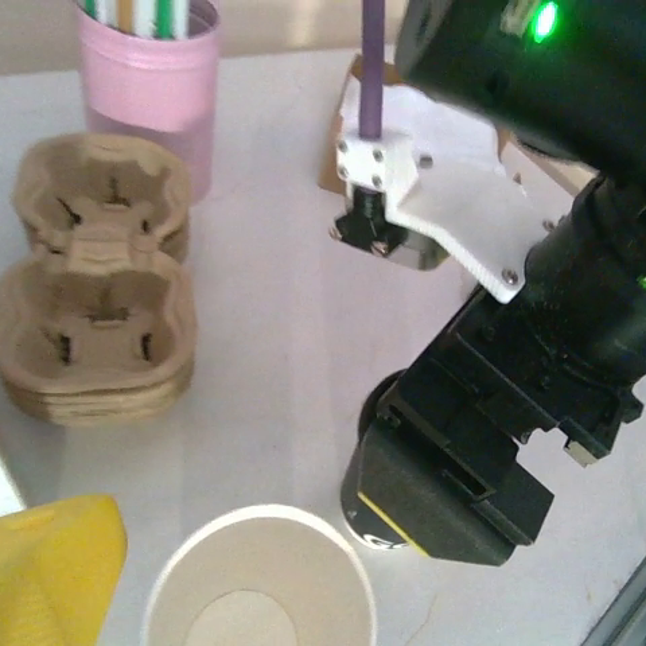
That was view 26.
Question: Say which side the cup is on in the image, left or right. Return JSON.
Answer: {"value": "left"}

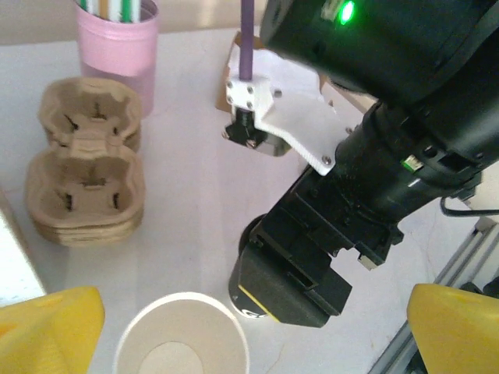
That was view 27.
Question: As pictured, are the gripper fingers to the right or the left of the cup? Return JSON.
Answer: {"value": "right"}

